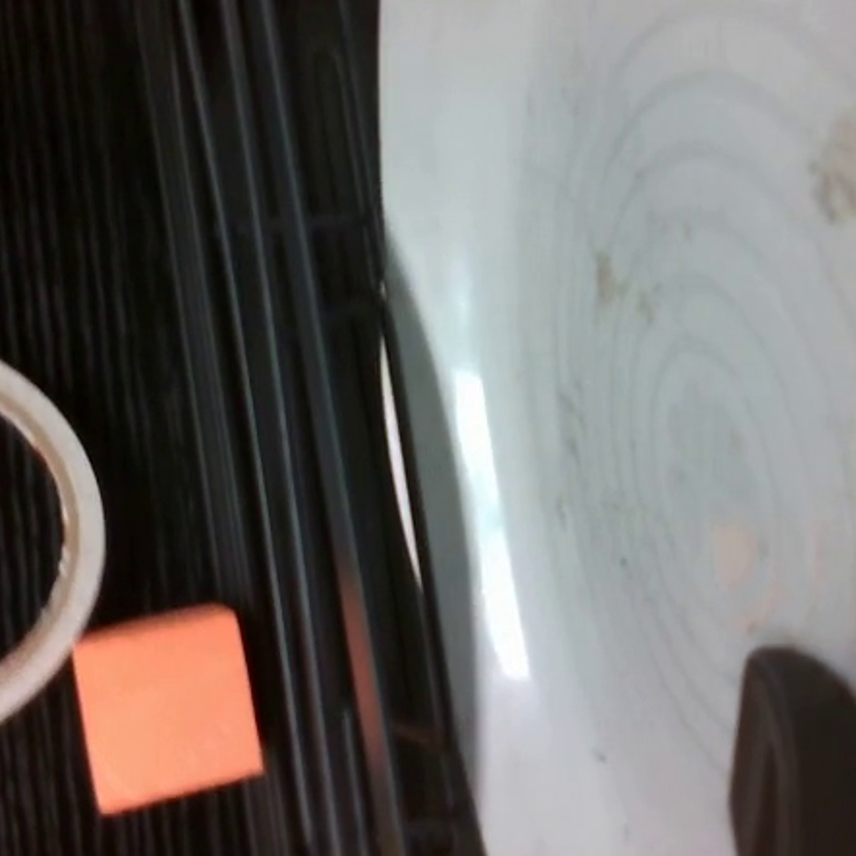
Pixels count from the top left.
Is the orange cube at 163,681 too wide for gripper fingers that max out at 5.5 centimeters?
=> No.
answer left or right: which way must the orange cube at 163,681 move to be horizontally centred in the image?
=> right
